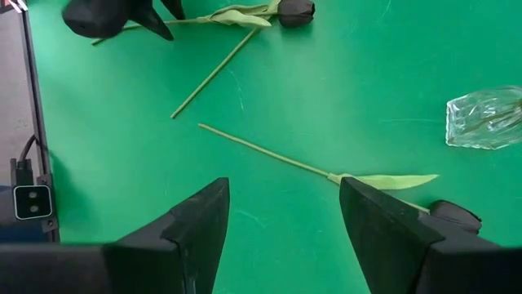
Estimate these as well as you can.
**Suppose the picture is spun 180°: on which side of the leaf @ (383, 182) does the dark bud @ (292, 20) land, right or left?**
right

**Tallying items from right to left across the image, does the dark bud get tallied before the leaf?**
no

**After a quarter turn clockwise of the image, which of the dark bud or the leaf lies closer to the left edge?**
the leaf

